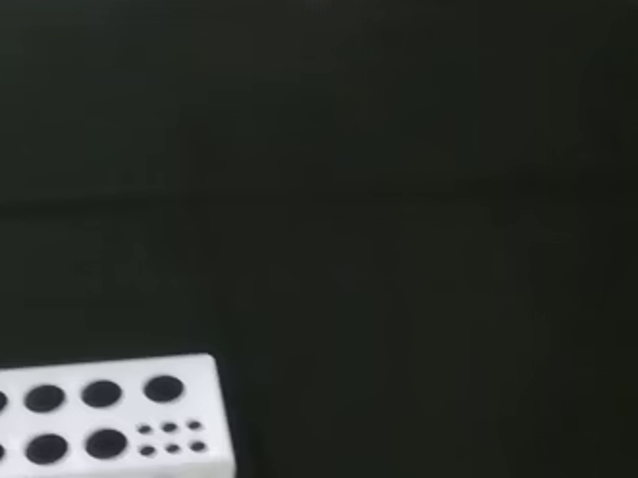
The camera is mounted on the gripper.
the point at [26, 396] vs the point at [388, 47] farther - the point at [388, 47]
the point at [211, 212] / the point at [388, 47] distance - 0.27 metres
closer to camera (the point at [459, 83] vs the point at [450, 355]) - the point at [450, 355]
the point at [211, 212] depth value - 0.83 metres
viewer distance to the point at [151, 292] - 0.76 metres
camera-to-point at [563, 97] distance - 0.99 metres
